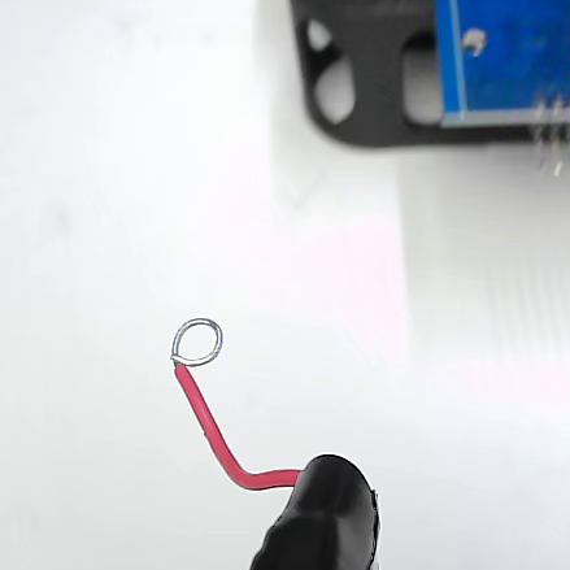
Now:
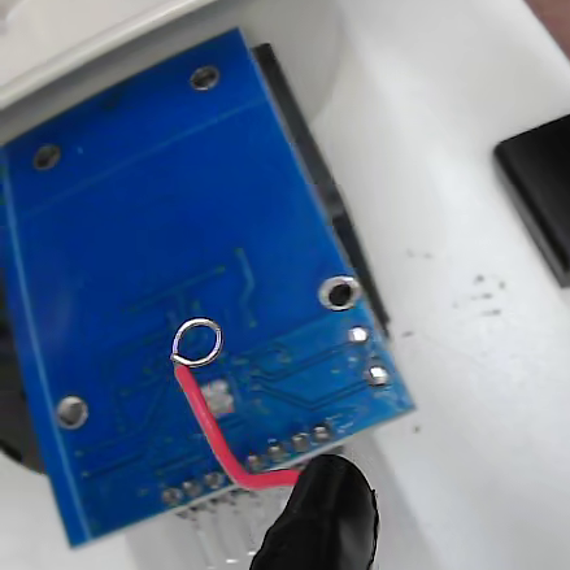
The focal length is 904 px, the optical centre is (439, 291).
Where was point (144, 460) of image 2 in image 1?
[527, 79]
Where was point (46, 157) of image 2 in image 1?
out of view
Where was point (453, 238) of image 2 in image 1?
out of view
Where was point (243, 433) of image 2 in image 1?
out of view
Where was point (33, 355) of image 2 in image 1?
[451, 6]
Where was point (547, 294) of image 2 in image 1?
out of view
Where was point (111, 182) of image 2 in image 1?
out of view
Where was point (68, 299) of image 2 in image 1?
out of view
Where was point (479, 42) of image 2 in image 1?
out of view
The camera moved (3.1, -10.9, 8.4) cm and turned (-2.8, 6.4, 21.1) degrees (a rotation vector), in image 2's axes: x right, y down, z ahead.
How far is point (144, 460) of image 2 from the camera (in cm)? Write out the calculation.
Match in image 1: (527, 79)
Lens distortion: too large to triangulate
Estimated depth ≈ 17.1 cm
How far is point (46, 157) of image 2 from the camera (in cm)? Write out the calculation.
Match in image 1: out of view, so can't triangulate
Estimated depth ≈ 20.8 cm
